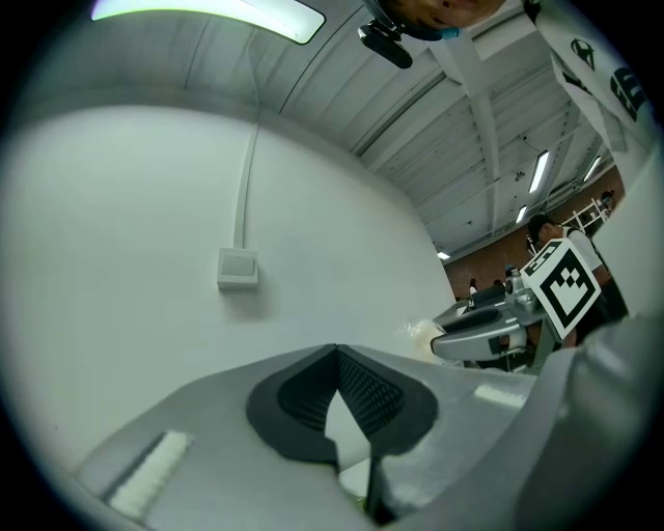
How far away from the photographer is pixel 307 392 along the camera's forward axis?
0.07 metres

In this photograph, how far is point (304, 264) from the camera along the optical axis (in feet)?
1.51

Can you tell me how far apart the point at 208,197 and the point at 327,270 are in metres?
0.42

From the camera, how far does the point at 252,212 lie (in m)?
0.42

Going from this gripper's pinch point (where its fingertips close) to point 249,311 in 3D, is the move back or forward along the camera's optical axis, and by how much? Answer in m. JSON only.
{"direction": "forward", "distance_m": 0.210}

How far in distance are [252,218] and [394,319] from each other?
0.65 meters

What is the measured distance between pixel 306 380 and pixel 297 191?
63.1 cm

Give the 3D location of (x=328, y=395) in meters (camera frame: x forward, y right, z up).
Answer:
(0.085, -0.003, -0.083)

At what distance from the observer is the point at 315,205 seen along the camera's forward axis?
0.61m

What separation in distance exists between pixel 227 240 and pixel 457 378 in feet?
1.47

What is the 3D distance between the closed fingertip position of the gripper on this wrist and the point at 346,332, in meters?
0.38

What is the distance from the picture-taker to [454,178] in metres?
1.71

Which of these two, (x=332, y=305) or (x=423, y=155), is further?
(x=423, y=155)

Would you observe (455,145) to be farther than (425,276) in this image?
Yes

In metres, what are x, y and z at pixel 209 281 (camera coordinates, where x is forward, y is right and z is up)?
(0.287, -0.269, -0.030)

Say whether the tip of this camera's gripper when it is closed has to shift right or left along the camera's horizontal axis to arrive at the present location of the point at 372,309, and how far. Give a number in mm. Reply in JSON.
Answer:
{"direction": "right", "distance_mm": 140}

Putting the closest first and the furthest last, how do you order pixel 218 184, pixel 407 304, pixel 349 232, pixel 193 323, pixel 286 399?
pixel 286 399, pixel 193 323, pixel 218 184, pixel 349 232, pixel 407 304

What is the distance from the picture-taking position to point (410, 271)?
3.031 feet

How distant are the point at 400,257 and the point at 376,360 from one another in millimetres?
925

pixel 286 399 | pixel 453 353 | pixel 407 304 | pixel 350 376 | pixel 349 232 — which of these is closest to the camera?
pixel 286 399

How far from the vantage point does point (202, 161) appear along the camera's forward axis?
360 millimetres

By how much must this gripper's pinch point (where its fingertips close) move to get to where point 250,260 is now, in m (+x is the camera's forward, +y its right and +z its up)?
(0.213, -0.191, 0.069)

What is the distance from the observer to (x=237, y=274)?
0.971 feet

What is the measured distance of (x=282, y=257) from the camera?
42.6 cm

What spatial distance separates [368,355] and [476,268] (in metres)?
6.29

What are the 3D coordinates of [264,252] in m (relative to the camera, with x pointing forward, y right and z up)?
(0.396, -0.185, 0.040)

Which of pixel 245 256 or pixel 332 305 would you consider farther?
pixel 332 305
